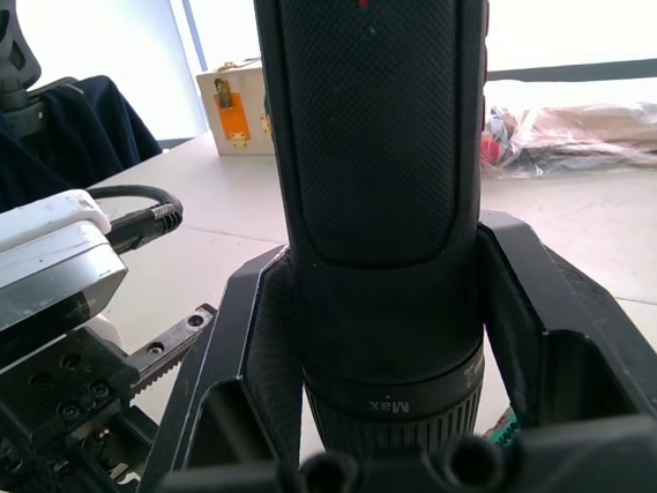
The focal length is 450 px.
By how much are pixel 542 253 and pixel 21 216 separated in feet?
0.38

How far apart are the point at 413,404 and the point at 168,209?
108 millimetres

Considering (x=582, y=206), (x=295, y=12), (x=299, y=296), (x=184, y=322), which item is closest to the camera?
(x=295, y=12)

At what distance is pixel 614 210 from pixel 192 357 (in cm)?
43.3

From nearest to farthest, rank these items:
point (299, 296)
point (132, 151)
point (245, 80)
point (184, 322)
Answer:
1. point (299, 296)
2. point (184, 322)
3. point (245, 80)
4. point (132, 151)

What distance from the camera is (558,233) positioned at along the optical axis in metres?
0.37

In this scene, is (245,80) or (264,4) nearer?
(264,4)

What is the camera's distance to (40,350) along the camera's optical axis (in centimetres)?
13.4

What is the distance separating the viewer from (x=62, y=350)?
13.7cm

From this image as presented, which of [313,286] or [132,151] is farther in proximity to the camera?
[132,151]

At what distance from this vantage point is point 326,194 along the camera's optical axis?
0.229ft

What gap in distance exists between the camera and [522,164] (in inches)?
19.12

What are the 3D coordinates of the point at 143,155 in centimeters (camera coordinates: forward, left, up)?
(105.8, 43.6, 21.5)

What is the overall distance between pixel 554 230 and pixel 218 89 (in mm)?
531

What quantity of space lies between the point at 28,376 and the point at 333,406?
0.10m

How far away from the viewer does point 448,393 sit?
0.280ft

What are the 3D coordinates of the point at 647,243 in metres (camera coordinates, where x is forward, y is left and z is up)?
(0.350, -0.253, 0.003)

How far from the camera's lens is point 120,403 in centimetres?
14.6

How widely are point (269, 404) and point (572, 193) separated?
447 mm

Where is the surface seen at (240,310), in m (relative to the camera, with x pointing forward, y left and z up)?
(0.072, 0.014, -0.010)

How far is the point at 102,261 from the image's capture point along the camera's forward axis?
0.12 metres

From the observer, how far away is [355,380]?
8.4cm

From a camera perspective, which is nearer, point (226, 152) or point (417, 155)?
point (417, 155)
